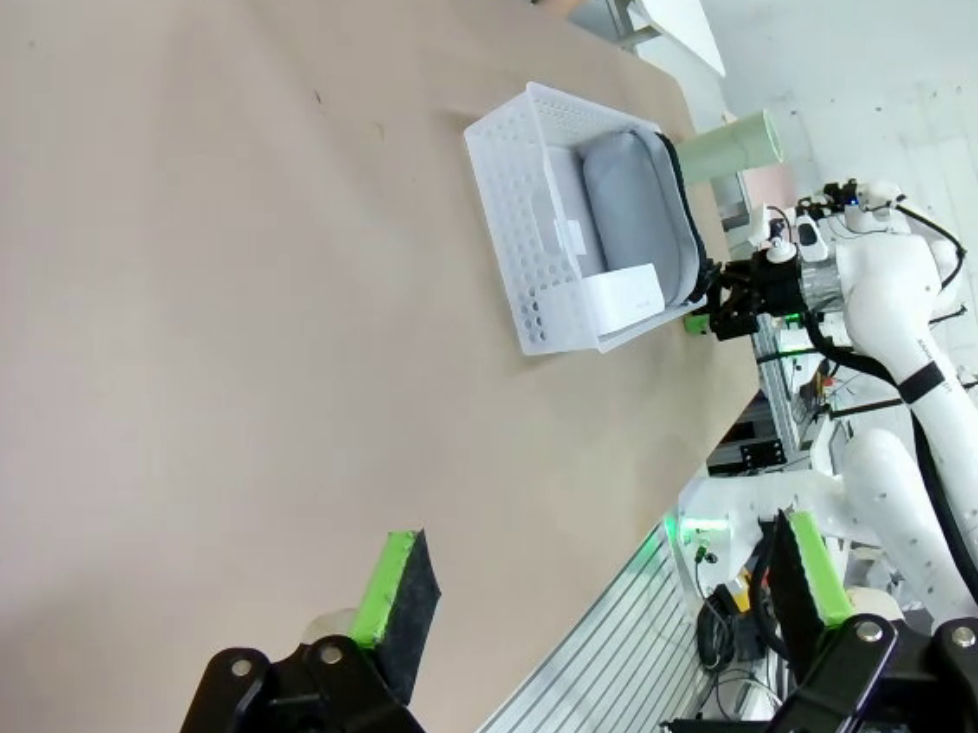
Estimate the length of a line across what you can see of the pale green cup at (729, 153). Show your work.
Real size ≈ 7.5 cm
Endpoints: (721, 127), (736, 174)
Size in pixels = √((736 - 721)² + (174 - 127)²) = 49 px
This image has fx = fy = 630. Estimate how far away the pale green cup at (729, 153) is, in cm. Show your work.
Depth = focal length × real size / size in pixels = 630 × 7.5 / 49 = 96.4 cm
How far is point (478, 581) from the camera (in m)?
0.410
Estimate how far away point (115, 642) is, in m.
0.204
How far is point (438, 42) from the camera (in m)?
0.478
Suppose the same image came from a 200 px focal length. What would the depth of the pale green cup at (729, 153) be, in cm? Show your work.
Depth = focal length × real size / size in pixels = 200 × 7.5 / 49 = 30.6 cm
